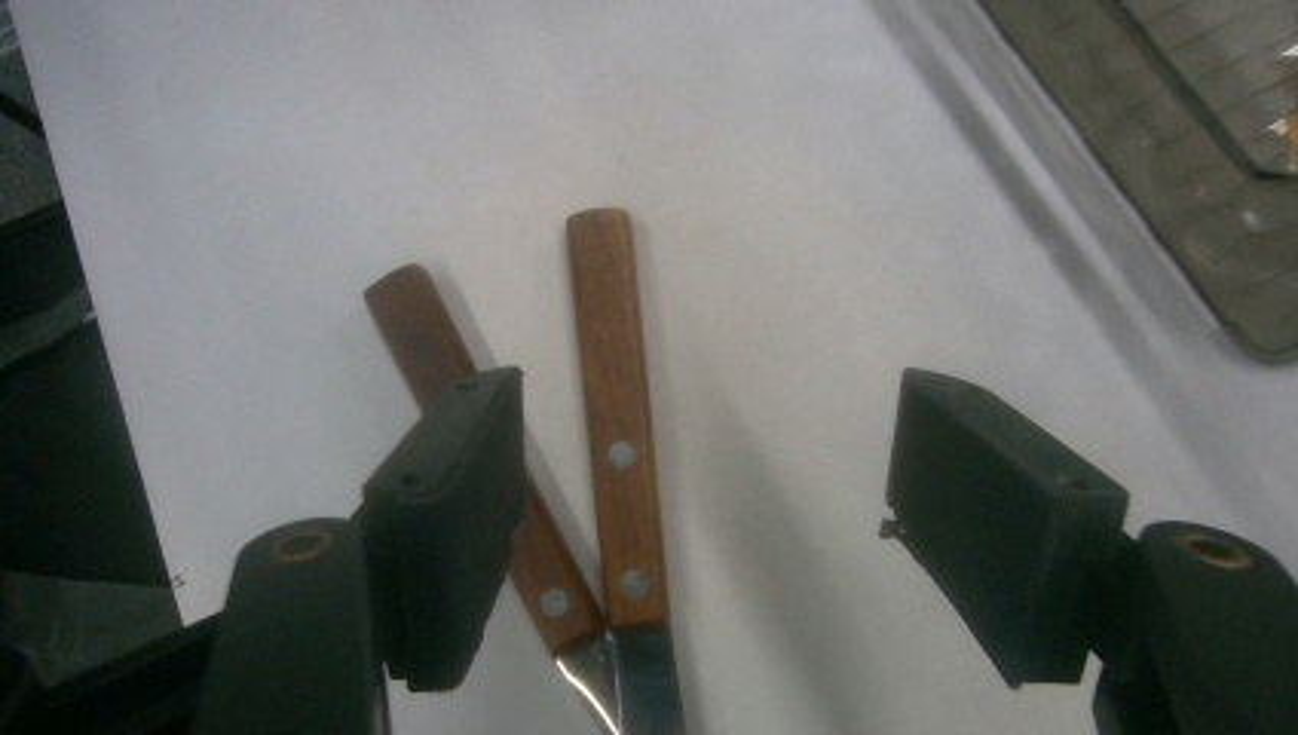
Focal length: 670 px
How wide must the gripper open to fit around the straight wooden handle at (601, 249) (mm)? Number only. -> 14
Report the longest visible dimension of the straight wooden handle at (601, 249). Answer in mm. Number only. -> 95
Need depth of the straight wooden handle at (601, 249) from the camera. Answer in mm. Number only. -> 161
